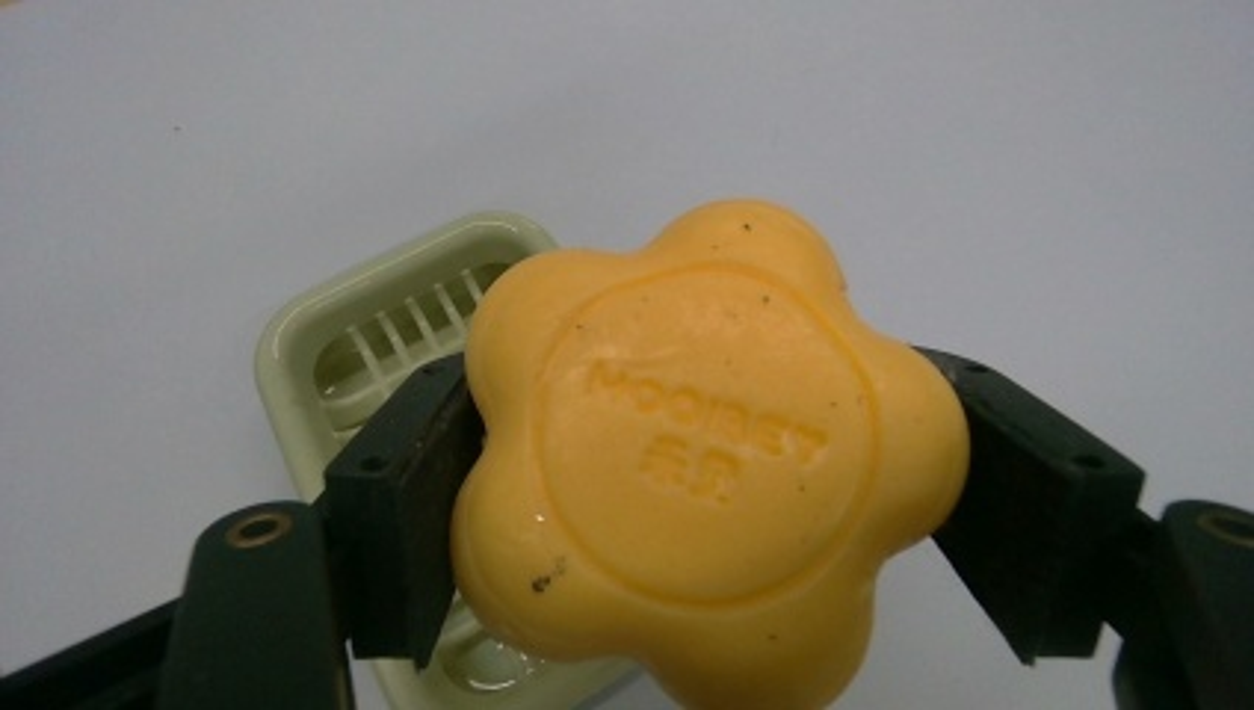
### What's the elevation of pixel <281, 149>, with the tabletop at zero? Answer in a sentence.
Measured up from the tabletop, pixel <281, 149> is at 0.0 cm.

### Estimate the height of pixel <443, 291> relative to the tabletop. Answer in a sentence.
Relative to the tabletop, the height of pixel <443, 291> is 2.0 cm.

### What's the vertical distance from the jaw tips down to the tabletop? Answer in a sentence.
The tool tip's height over the tabletop is 7.7 cm.

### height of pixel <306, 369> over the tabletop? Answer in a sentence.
Measured up from the tabletop, pixel <306, 369> is at 2.4 cm.

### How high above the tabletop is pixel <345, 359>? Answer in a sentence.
Pixel <345, 359> is 1.5 cm above the tabletop.

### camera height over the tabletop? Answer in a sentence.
The lens's height over the tabletop is 18.4 cm.

